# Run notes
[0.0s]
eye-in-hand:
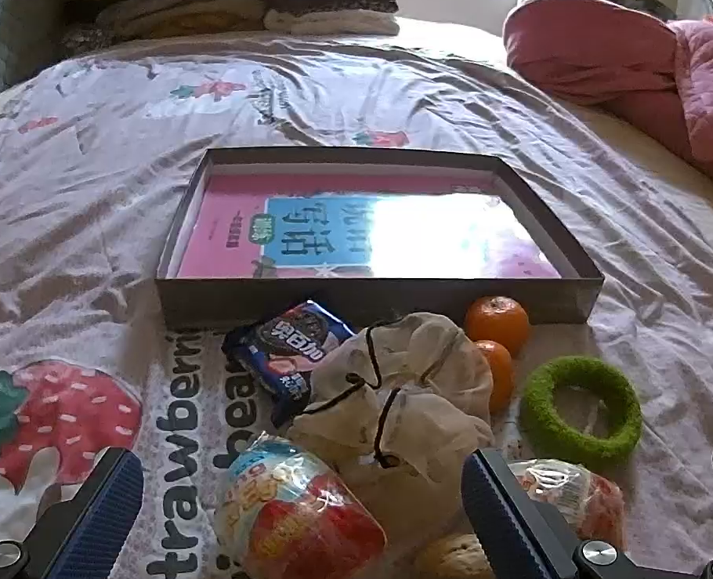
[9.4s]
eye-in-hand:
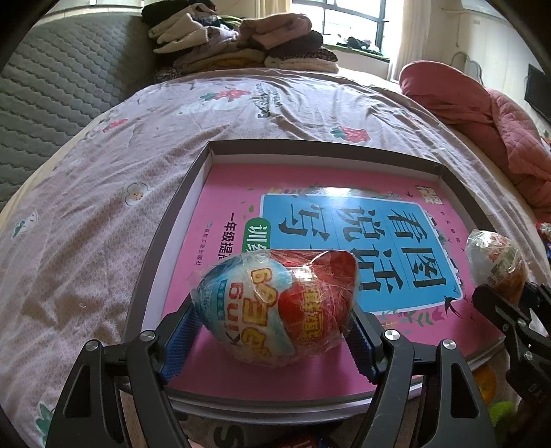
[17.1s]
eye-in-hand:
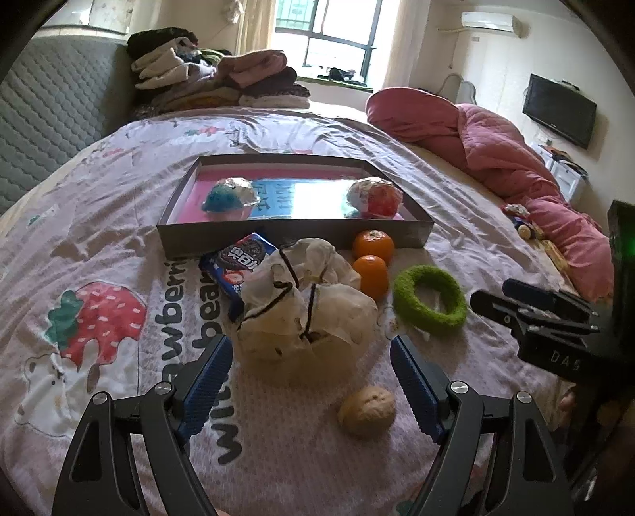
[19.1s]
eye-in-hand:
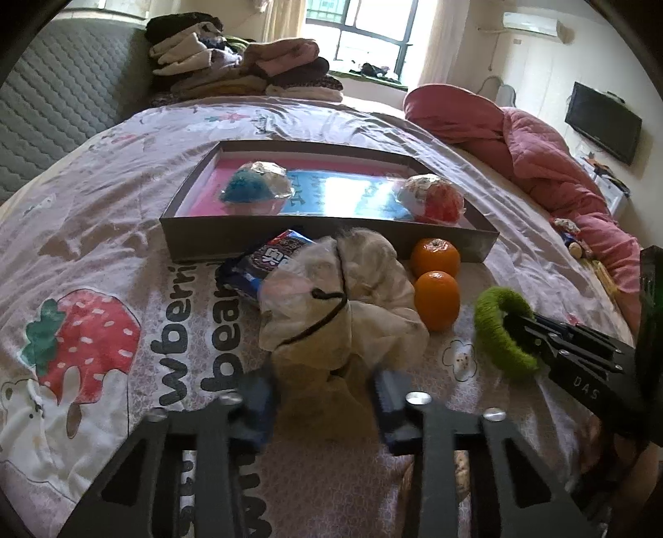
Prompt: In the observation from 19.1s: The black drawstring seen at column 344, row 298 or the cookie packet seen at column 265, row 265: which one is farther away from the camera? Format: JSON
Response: {"answer": "cookie packet"}

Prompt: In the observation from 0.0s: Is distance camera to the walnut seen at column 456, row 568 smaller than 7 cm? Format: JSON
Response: {"answer": false}

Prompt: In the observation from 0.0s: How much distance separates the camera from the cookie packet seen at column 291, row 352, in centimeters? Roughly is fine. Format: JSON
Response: {"answer_cm": 25}

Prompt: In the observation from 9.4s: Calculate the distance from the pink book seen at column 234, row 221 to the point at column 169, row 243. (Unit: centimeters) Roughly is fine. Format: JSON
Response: {"answer_cm": 6}

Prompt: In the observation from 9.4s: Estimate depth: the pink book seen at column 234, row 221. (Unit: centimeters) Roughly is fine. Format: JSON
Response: {"answer_cm": 17}

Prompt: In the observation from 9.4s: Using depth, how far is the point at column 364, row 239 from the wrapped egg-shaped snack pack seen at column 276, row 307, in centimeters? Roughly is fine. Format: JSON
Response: {"answer_cm": 11}

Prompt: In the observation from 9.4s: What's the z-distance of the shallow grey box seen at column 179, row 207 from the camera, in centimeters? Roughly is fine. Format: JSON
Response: {"answer_cm": 15}

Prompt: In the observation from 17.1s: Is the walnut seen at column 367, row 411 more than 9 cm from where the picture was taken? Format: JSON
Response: {"answer": true}

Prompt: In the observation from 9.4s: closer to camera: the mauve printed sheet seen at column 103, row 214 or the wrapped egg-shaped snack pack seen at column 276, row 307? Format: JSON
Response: {"answer": "wrapped egg-shaped snack pack"}

